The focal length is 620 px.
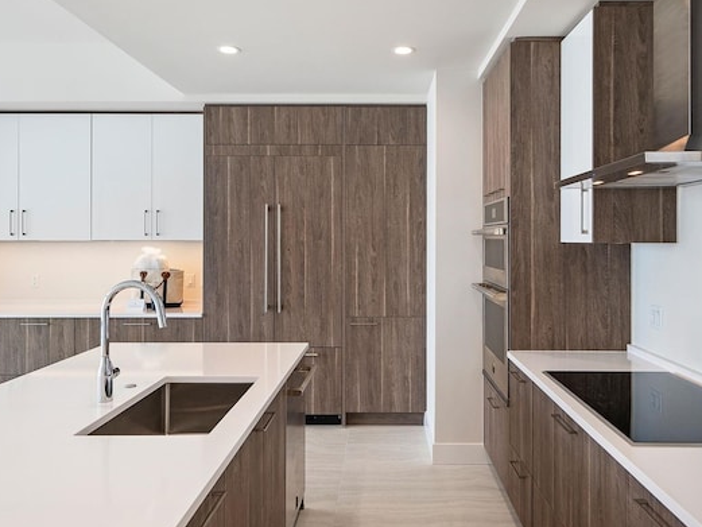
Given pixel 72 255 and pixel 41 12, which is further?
pixel 72 255

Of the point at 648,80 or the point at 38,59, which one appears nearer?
the point at 648,80

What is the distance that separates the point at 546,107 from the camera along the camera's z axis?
3220 millimetres

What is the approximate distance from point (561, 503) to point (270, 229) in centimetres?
303

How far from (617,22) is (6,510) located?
2807 mm

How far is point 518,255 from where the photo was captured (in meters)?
3.20

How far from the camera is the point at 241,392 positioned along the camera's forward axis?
2447mm

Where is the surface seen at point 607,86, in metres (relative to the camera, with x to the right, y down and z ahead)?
(1.11, -0.77, 2.69)

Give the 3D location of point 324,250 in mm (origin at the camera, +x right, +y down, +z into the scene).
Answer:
(-205, -102, 4705)

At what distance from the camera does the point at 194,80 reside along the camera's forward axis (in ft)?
13.8

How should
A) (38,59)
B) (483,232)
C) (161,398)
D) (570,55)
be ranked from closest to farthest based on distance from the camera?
(161,398), (570,55), (483,232), (38,59)

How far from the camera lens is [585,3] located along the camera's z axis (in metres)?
2.72

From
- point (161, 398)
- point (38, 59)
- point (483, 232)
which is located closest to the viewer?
point (161, 398)

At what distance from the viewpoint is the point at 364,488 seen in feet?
11.8

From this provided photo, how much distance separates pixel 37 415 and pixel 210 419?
74 centimetres

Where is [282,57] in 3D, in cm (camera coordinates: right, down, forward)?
(-41, -123, 369)

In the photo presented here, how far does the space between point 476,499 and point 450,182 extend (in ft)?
6.26

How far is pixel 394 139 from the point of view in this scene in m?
4.69

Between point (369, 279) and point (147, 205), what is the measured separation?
1.83 m

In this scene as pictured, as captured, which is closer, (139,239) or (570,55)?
(570,55)

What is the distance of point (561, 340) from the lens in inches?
126

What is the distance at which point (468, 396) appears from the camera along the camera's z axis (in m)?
3.99

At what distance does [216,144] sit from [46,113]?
4.61 ft
